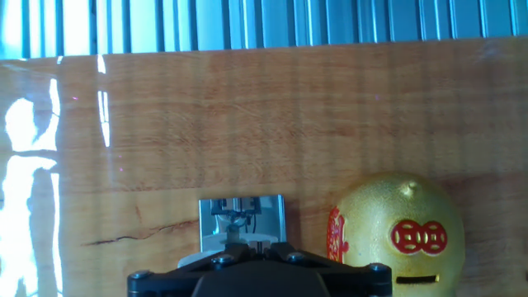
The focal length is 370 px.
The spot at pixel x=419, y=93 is 0 cm above the table.
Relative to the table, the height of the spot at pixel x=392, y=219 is 11 cm.
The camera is 44 cm above the table.
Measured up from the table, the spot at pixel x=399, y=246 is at 12 cm.
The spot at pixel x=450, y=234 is 11 cm above the table.
